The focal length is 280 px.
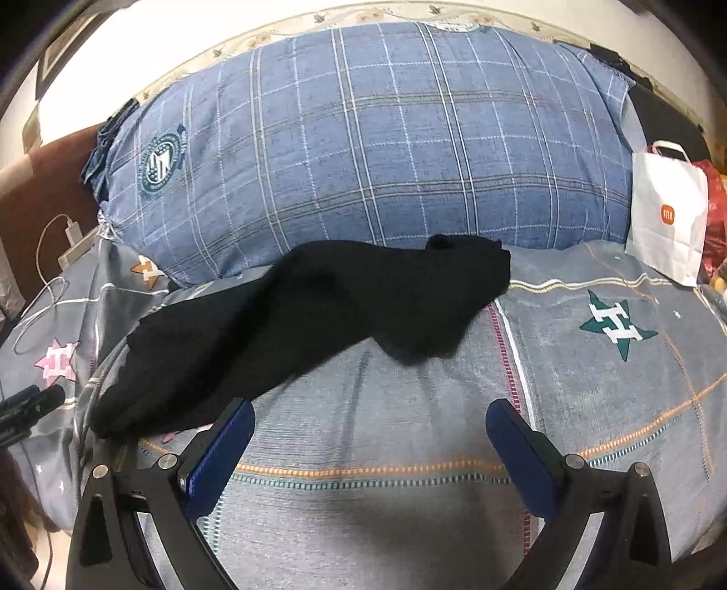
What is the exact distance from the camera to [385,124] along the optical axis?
0.35 metres

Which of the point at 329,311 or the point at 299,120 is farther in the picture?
the point at 299,120

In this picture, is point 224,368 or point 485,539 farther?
point 224,368

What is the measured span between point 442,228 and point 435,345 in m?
0.26

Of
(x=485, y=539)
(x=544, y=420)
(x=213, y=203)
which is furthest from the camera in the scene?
(x=213, y=203)

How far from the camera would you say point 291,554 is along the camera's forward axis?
0.12 m

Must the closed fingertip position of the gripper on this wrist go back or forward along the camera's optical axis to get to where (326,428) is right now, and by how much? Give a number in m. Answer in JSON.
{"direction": "forward", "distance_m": 0.069}

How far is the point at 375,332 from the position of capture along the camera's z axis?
0.26 metres

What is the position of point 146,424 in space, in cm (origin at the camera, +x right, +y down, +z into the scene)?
(-21.8, 10.4, 19.9)

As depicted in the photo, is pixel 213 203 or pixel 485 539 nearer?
pixel 485 539

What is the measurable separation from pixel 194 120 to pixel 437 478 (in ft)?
2.10

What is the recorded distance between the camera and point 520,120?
319mm

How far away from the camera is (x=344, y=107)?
346 millimetres

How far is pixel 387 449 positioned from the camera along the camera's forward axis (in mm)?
179

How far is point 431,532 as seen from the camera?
0.424 ft

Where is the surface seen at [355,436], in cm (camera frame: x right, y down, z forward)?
(-0.8, 8.5, 19.0)

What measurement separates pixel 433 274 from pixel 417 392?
0.11 meters

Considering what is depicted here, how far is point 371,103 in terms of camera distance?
34.1 cm

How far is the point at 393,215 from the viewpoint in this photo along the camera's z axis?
41.3 centimetres

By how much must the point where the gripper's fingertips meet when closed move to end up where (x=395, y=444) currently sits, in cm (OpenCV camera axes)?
(2.0, 5.1, 5.1)

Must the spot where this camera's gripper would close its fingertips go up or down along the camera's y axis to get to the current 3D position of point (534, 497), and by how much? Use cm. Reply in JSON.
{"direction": "down", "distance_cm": 1.8}

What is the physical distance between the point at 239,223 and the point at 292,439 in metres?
0.38

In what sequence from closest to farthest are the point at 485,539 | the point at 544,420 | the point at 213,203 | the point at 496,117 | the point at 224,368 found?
the point at 485,539
the point at 544,420
the point at 224,368
the point at 496,117
the point at 213,203

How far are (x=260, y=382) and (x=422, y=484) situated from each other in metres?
0.16

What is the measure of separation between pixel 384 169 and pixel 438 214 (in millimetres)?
110

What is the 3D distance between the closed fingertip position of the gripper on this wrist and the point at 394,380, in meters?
0.10

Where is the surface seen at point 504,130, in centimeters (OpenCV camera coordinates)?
(22.3, -30.5, 33.2)
